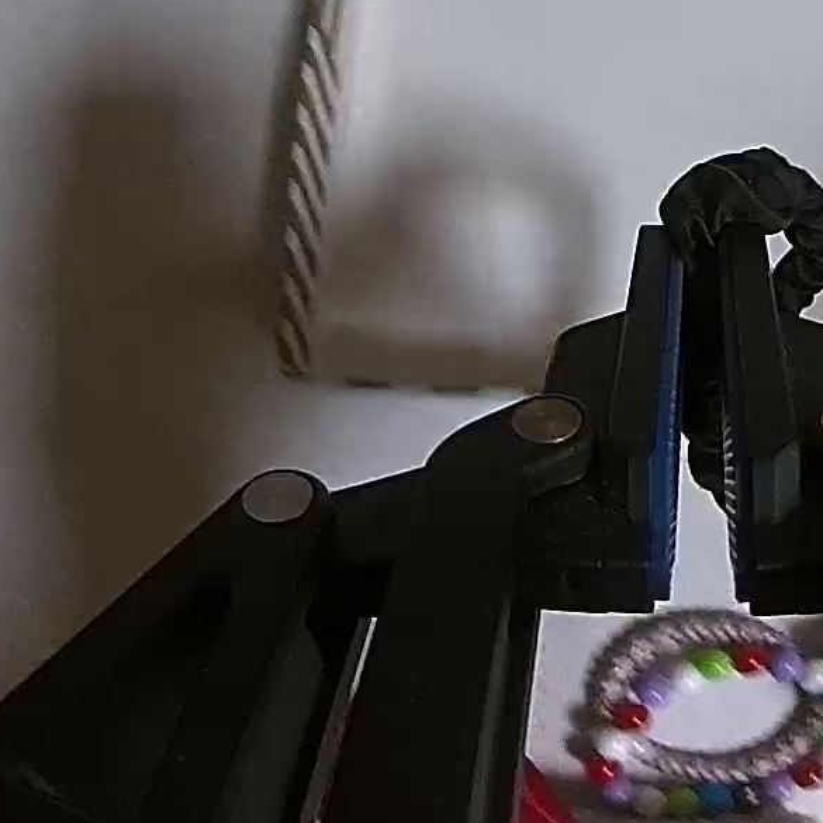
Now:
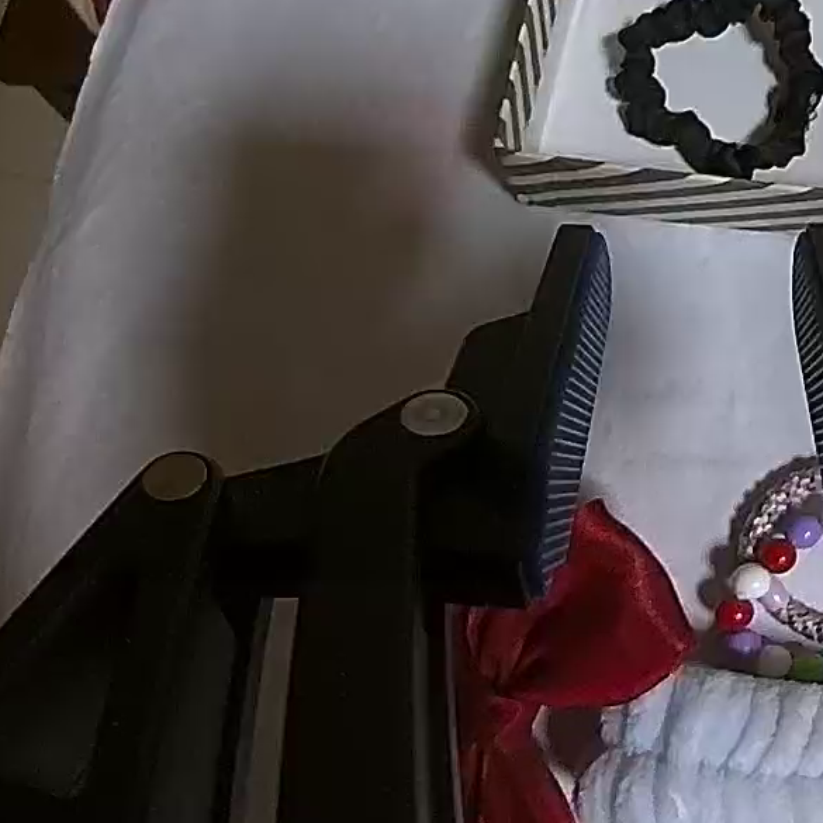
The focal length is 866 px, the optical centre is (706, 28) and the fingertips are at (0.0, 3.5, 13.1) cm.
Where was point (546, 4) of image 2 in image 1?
[317, 156]
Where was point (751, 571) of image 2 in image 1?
[611, 733]
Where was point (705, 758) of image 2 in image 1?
out of view
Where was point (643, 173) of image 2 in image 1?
[424, 346]
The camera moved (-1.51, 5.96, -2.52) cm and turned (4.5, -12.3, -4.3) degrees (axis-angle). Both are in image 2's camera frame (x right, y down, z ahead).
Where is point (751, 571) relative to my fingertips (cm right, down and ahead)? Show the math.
Same point in image 1: (611, 733)
Lens distortion: too large to triangulate
Estimated depth ~ 18.0 cm
Right of the camera ~ 1.1 cm
Down from the camera ~ 13.2 cm
From the fingertips = (right, down, depth) - fingertips = (1.1, 13.2, 18.0) - (0.0, 3.5, 13.1) = (1.1, 9.7, 4.9) cm
Between the fingers? no
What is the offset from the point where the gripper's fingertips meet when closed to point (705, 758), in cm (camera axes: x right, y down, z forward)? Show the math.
Same point in image 1: out of view, so can't triangulate
Estimated depth ~ 13.7 cm
Right of the camera ~ 0.0 cm
Down from the camera ~ 15.7 cm
From the fingertips = (right, down, depth) - fingertips = (0.0, 15.7, 13.7) - (0.0, 3.5, 13.1) = (0.0, 12.2, 0.6) cm
Between the fingers? no
